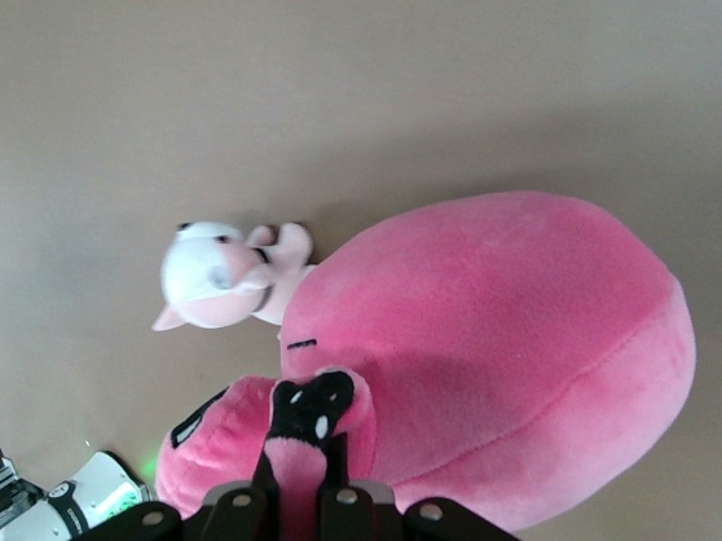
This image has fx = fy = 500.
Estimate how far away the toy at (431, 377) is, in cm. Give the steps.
Real size ≈ 21.1 cm
Endpoints: (165, 442), (689, 315)
Size in the image = √((689 − 165)² + (442 − 315)²) = 539 px
Depth = focal length × real size ÷ size in the image = 500 × 21.1 ÷ 539 = 19.6 cm
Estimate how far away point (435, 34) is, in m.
0.449
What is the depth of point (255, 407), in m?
0.193
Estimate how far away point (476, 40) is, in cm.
43.3
